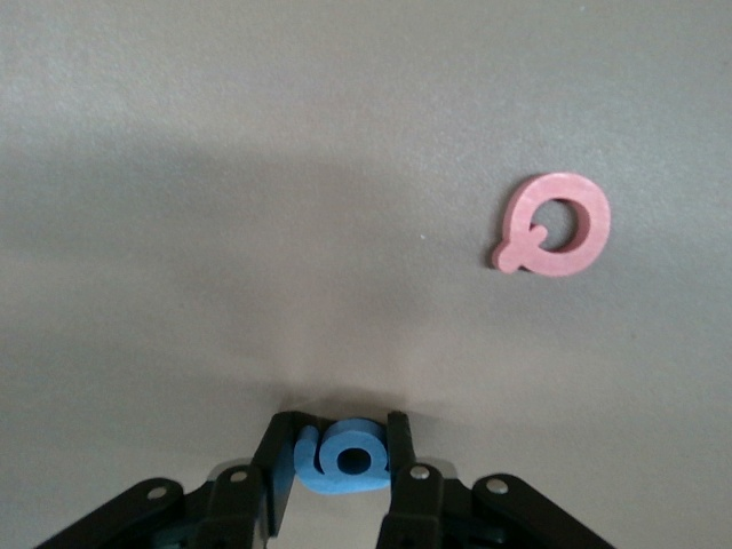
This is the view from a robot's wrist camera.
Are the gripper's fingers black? Yes, they are black.
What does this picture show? A black gripper holds a blue character-shaped piece above a plain greyish surface, with a pink piece shaped like a Q lying nearby.
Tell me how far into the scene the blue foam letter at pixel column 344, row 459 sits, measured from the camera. It's 14.8 cm away.
